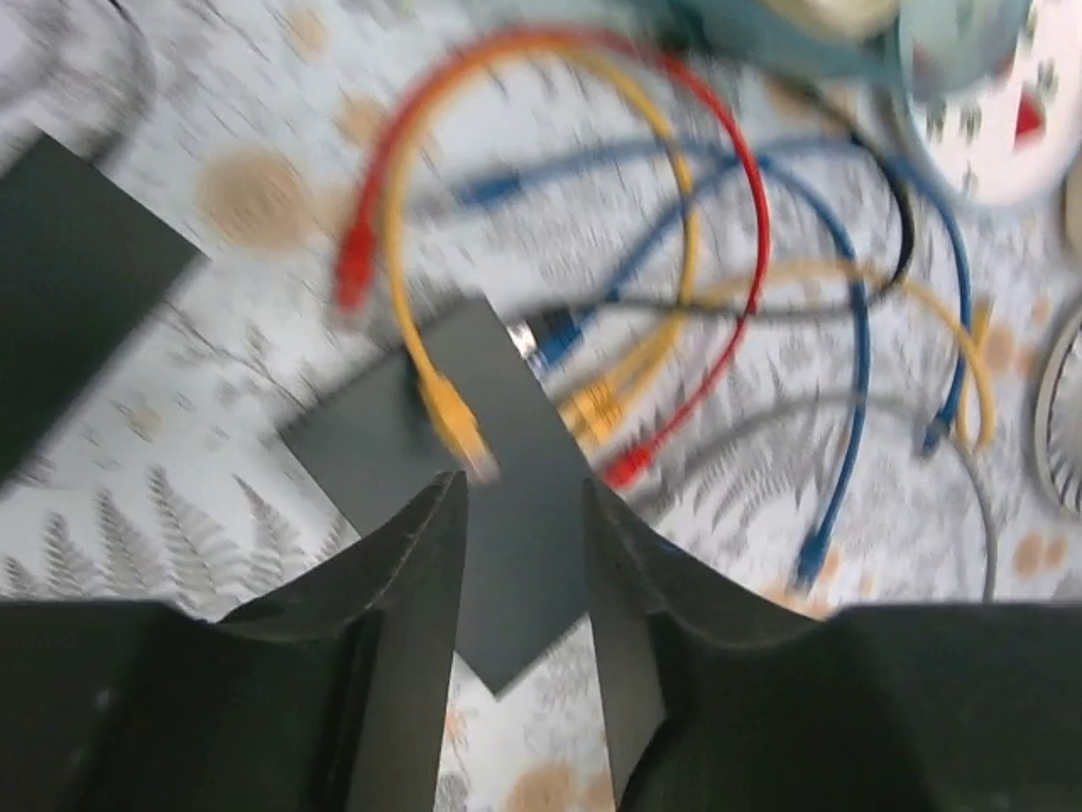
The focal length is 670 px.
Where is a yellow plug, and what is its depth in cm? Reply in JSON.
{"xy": [452, 418], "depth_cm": 25.1}
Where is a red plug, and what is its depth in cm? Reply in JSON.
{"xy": [626, 469], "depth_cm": 34.2}
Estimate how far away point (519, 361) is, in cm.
29.4
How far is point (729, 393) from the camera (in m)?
0.378
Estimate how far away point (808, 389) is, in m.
0.405
